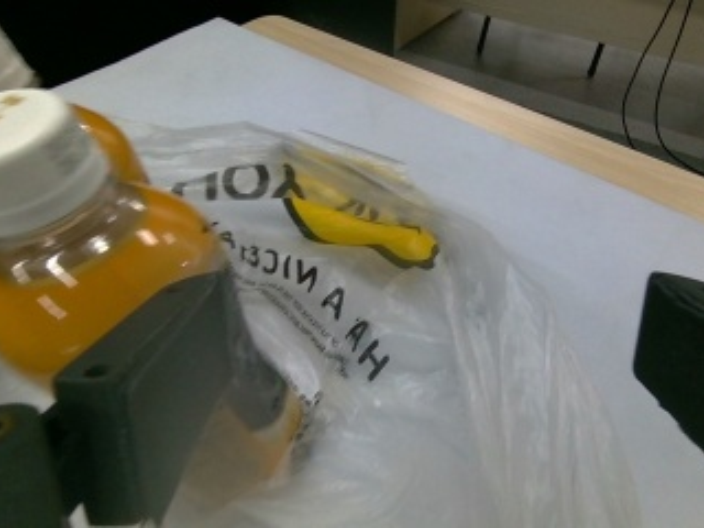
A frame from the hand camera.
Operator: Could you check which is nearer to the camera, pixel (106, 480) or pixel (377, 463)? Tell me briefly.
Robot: The nearer one is pixel (106, 480).
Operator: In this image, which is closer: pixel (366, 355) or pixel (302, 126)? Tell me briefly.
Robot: Pixel (366, 355) is nearer.
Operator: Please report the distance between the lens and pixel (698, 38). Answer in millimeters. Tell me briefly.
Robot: That's 1099 millimetres.
